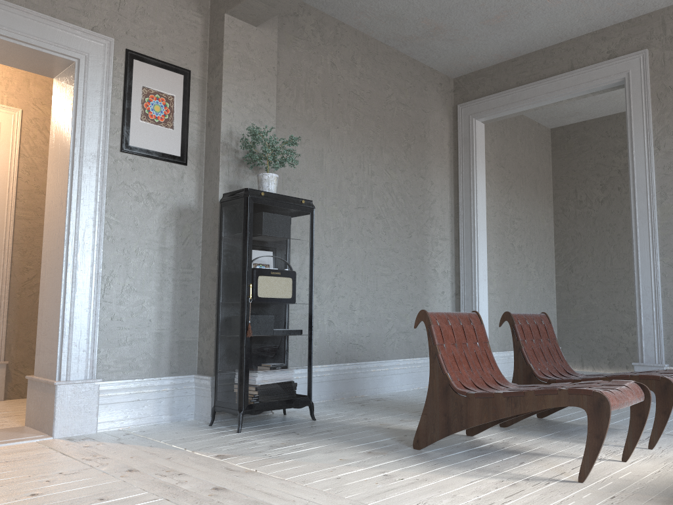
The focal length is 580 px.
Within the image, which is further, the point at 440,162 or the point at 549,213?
the point at 549,213

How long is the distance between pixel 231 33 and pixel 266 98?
50cm

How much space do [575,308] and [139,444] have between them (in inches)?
239

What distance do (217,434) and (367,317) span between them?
2.07 metres

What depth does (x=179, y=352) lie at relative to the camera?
12.6ft

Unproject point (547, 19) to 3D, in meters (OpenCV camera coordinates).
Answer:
(1.65, -2.06, 5.15)

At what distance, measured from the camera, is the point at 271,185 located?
3819mm

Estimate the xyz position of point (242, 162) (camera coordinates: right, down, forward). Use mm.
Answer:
(-835, -632, 4070)

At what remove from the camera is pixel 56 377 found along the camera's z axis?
130 inches

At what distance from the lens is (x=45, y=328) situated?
137 inches

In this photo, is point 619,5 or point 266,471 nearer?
point 266,471

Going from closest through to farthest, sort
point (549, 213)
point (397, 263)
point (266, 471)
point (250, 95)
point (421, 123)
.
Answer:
point (266, 471) < point (250, 95) < point (397, 263) < point (421, 123) < point (549, 213)

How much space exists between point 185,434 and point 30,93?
343 cm

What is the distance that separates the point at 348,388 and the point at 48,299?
2.42 m

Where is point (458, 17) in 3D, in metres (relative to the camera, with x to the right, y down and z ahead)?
(0.85, -2.07, 5.13)

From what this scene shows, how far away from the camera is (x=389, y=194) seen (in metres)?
5.50

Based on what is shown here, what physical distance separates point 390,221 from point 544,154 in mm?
3473

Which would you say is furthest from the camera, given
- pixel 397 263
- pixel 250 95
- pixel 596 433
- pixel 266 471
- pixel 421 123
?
pixel 421 123

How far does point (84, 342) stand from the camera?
3.39 m

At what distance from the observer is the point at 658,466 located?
267cm

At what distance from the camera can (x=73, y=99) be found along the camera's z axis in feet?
11.4

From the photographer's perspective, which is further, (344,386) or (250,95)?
(344,386)

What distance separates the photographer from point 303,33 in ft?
15.9
